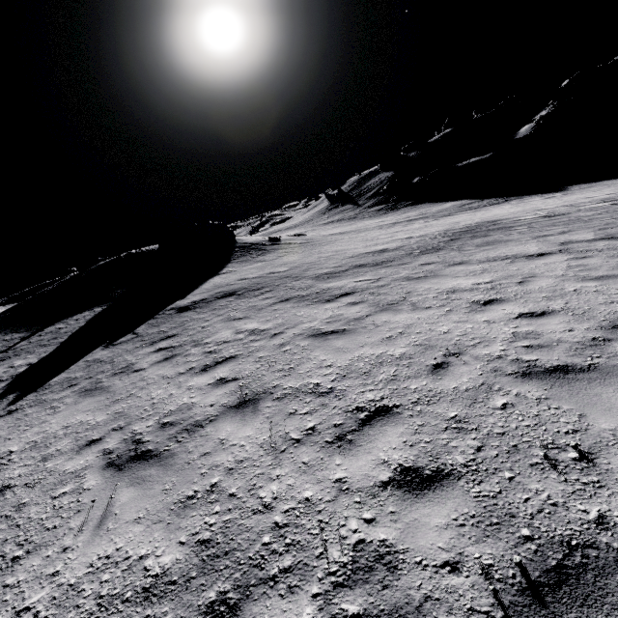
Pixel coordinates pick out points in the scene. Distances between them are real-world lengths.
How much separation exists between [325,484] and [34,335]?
1944 cm

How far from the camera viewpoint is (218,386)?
19.4ft

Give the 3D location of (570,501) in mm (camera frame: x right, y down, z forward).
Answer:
(2080, 1534, 2461)

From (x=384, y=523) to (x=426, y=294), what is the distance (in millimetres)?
6100

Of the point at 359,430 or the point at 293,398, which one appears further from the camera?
the point at 293,398

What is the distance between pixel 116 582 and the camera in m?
2.82

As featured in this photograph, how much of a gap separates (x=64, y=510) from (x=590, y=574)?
5337mm

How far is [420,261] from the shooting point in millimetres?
11633

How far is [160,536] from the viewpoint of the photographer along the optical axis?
3.15 meters

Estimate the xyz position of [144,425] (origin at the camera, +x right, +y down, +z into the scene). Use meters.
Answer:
(-2.84, 2.00, 5.32)

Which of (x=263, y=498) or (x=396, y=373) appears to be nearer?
(x=263, y=498)

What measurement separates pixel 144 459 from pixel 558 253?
1100 cm

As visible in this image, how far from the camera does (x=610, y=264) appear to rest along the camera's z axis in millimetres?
7047

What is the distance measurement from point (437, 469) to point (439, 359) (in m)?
2.07

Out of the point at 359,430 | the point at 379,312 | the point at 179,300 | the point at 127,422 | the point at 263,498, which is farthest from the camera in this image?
the point at 179,300

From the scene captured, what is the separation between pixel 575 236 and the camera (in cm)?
1028

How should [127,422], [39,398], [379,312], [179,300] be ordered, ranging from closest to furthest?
[127,422] → [379,312] → [39,398] → [179,300]

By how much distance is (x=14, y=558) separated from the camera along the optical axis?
3.39m

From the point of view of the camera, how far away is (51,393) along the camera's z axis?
8.21 meters

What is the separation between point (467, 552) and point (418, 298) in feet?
19.5

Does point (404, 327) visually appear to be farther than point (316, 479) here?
Yes

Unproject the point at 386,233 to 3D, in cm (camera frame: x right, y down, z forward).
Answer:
(578, -564, 2298)

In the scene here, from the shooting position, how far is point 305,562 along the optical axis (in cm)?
254
